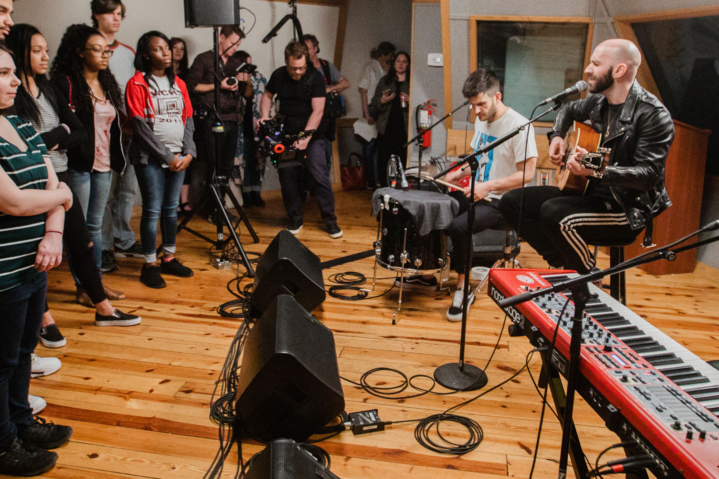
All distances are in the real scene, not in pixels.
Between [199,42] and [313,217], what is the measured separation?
2.30 meters

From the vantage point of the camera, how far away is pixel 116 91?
3680mm

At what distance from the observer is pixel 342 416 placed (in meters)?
2.62

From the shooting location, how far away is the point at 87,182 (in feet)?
12.0

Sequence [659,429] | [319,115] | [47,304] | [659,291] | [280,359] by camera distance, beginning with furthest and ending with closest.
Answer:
[319,115], [659,291], [47,304], [280,359], [659,429]

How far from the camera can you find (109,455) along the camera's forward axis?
7.91 ft

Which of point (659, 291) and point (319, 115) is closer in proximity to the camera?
point (659, 291)

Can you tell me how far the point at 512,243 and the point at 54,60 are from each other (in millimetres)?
3201

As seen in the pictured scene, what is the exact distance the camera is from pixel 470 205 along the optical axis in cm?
283

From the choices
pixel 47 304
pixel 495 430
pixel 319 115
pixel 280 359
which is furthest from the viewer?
pixel 319 115

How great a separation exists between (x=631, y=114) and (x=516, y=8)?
239cm

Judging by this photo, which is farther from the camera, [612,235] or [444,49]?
[444,49]

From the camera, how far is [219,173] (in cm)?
513

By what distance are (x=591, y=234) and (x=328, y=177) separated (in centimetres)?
282

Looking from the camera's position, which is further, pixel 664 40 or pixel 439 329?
pixel 664 40

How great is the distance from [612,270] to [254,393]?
1470 mm

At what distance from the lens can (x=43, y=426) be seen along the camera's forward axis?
2.46 metres

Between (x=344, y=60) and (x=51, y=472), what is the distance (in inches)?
232

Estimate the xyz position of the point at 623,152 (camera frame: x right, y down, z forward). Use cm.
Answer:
(139, -46, 289)

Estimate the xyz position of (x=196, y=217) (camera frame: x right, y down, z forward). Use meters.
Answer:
(-1.65, -0.25, 5.80)

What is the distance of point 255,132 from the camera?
17.3 ft

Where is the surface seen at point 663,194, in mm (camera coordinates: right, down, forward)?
(1657, -254, 3010)

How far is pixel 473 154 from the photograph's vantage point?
2735 millimetres
